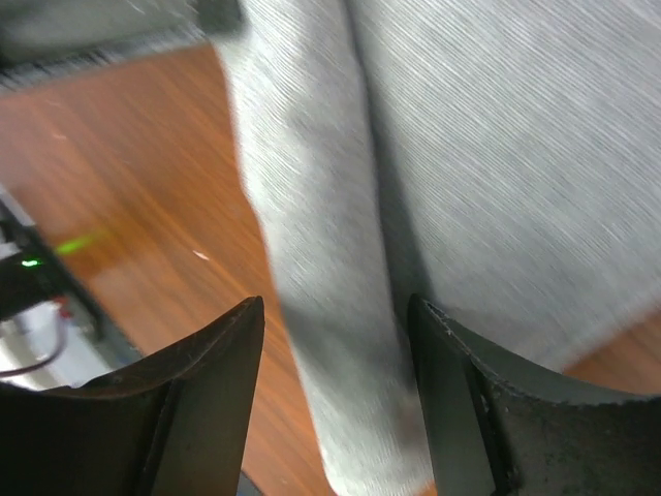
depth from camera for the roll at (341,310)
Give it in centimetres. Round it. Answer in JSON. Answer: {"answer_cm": 13}
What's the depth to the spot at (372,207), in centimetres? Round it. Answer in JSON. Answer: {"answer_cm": 13}
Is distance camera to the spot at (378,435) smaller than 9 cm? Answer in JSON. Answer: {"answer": false}
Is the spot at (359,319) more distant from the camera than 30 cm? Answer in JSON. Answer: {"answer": false}
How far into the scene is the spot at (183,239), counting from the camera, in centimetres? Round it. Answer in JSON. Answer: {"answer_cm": 24}
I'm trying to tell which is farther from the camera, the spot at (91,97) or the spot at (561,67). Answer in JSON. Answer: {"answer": "spot at (91,97)"}
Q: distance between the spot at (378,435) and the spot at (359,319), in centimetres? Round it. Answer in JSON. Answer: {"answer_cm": 4}
